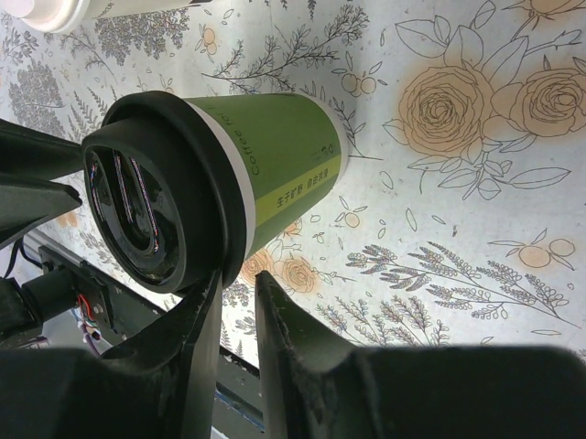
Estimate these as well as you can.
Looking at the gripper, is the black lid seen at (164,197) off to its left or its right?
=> left
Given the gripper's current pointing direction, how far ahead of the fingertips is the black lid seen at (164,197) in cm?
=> 1.4cm
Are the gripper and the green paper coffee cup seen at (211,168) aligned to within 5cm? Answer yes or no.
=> yes
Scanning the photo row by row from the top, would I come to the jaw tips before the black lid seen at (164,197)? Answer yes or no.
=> no
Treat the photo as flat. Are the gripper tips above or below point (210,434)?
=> above
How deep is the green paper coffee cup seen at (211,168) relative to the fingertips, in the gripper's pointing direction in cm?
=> 1.8cm
